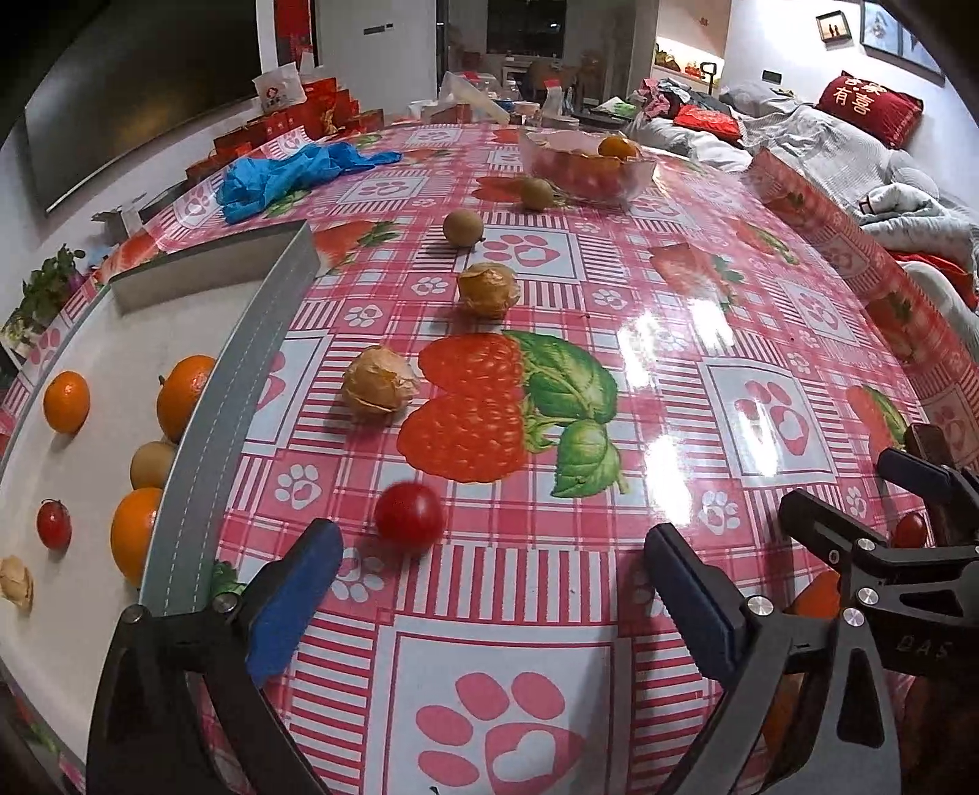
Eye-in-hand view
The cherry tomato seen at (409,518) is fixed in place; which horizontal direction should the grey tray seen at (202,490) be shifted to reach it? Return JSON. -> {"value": "right"}
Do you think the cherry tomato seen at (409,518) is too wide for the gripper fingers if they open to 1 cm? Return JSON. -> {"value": true}
